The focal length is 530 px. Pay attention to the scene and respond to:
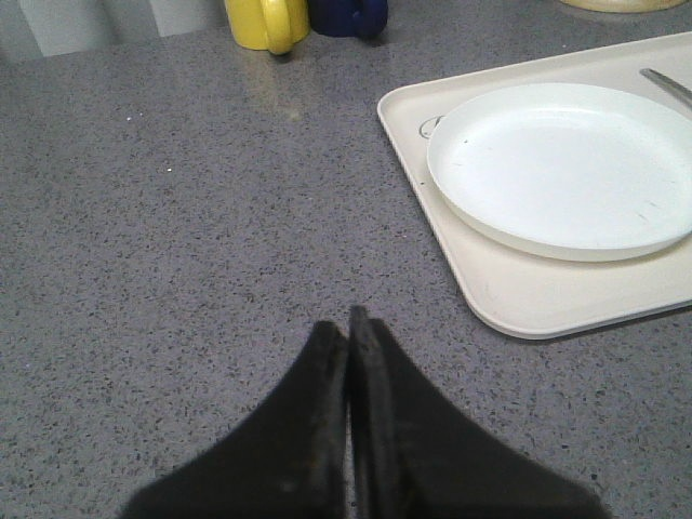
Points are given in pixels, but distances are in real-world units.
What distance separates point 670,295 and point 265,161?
288mm

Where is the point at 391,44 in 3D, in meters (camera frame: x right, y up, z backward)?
(0.047, 0.197, -0.550)

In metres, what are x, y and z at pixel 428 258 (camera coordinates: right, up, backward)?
(0.050, -0.014, -0.325)

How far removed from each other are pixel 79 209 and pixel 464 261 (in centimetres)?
28.4

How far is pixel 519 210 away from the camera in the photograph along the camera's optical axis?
0.344 meters

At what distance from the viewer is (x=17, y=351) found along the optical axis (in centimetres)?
30.5

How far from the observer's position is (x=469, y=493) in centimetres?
5.9

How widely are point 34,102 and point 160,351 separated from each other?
377 millimetres

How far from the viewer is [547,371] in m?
0.263

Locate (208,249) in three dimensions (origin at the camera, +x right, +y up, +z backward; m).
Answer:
(-0.092, -0.009, -0.351)

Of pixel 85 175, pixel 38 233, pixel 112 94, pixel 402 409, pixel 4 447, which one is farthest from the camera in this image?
pixel 112 94

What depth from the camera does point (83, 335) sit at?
30.8 centimetres

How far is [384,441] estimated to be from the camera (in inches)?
3.00

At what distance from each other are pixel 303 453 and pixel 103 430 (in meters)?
0.238

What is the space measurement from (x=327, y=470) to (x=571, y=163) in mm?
356

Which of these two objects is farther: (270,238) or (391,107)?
(391,107)

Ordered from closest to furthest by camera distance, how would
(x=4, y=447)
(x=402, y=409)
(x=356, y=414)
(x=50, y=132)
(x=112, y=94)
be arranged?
(x=402, y=409) < (x=356, y=414) < (x=4, y=447) < (x=50, y=132) < (x=112, y=94)

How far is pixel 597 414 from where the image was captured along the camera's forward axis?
0.803 feet

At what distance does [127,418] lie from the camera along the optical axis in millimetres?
267

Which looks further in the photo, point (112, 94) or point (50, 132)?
point (112, 94)

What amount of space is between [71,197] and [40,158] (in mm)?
78

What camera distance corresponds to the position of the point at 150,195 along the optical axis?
15.81 inches
